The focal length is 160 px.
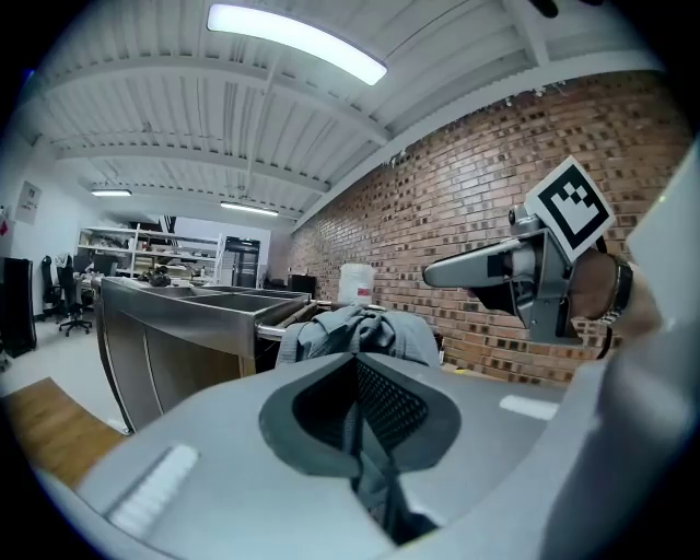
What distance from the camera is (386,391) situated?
0.072 m

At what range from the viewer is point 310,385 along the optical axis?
0.066 meters

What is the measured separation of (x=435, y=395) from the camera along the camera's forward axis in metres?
0.055

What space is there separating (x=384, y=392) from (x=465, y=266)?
114 mm

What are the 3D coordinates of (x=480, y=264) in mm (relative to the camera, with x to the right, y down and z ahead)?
(106, -6, 112)

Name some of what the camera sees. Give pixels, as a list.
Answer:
- garment (353, 331)

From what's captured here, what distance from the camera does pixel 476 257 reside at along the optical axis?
0.372 ft

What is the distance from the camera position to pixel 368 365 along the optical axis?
0.088 m

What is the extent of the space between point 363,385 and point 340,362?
0.023 metres

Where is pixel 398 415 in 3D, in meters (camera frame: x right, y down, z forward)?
(0.024, 0.070, 0.064)

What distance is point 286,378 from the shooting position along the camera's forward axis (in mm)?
69

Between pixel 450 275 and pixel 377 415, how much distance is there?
0.123 meters

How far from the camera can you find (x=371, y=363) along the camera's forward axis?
0.291 feet

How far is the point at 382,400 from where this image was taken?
75mm
